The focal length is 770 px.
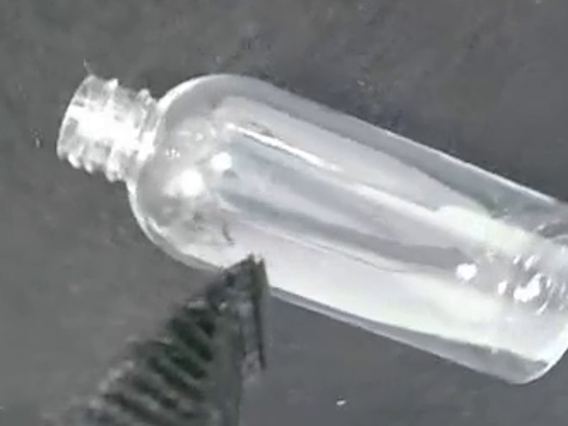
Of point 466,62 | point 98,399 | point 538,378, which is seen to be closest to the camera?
point 98,399

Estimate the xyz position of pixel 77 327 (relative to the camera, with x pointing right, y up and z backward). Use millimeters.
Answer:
(-53, -29, -206)

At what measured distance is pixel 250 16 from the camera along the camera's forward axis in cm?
16.8

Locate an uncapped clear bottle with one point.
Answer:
(351, 226)

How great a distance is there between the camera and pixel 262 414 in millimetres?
216

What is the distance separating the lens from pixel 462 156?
17.9 centimetres

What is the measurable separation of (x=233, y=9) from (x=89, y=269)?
0.07 meters

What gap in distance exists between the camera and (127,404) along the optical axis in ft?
0.33

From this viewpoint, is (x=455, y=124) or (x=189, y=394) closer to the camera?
(x=189, y=394)

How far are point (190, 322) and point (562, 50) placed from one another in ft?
0.34

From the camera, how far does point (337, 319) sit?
0.20 meters

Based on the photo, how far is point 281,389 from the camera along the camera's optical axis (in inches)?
8.35

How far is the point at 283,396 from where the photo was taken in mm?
213

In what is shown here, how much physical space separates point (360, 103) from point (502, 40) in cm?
3.4

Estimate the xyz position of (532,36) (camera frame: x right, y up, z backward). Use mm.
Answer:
(54, 39, -165)

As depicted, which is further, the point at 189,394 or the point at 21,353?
the point at 21,353

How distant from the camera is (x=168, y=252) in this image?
19.4 cm

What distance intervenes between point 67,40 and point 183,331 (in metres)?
0.09
